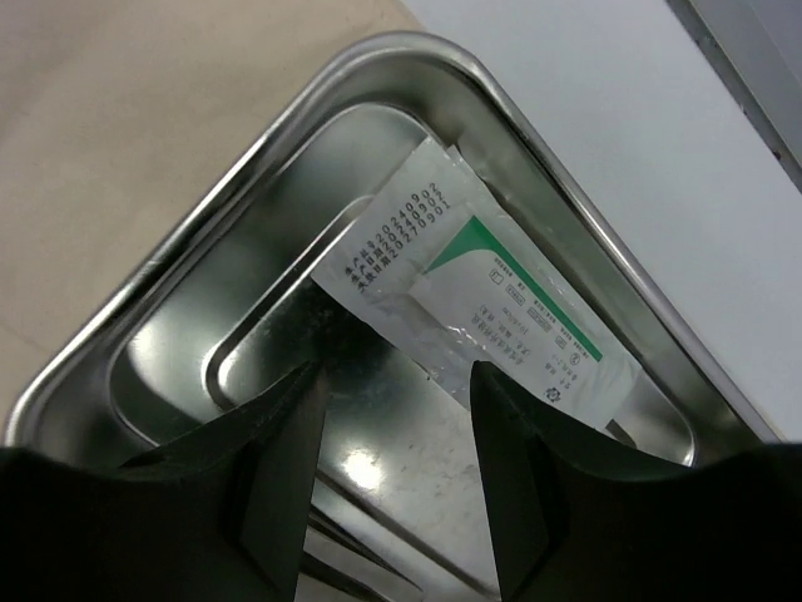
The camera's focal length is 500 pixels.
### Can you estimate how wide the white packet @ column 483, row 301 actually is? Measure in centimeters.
I'd put it at 6.0 cm.

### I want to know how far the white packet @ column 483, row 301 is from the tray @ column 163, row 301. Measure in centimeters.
Just about 10.5 cm.

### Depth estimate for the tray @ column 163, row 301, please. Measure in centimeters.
15.3 cm, roughly.

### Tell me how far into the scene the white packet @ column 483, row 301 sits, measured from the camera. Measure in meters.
Its depth is about 0.174 m.

